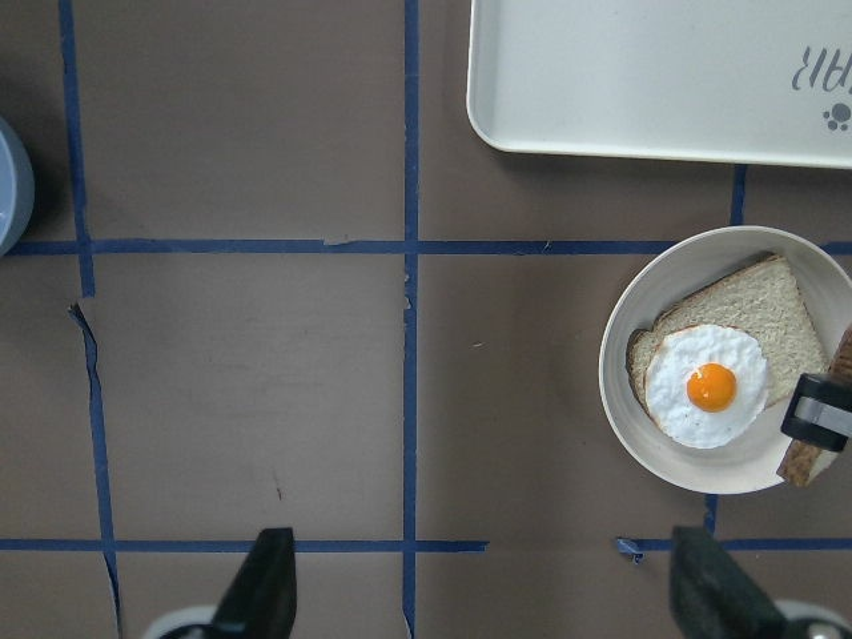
I need the approach-axis distance from the fingertips to the bread at <759, 300>. Answer in meters. About 0.294 m.
Gripper-to-bread at <759, 300> alignment offset, please. Answer in meters. 0.224 m right; 0.041 m up.
